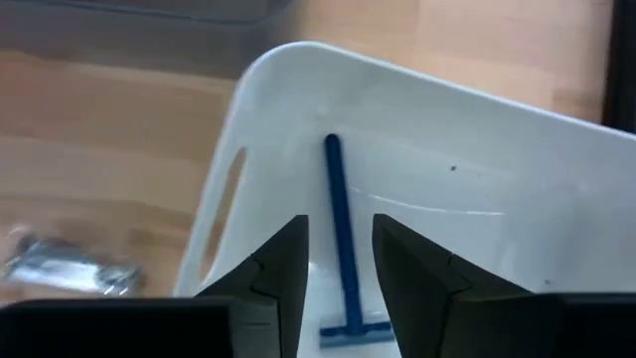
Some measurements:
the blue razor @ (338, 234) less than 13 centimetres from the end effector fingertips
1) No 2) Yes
2
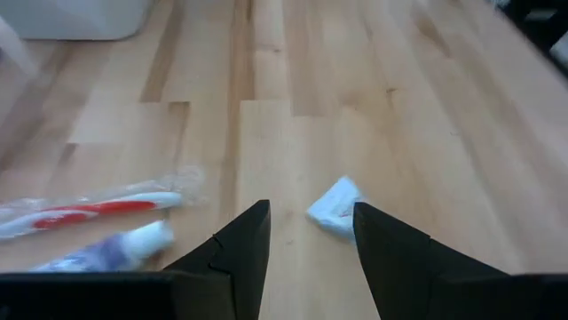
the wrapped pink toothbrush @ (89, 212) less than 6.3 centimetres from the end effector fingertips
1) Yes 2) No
2
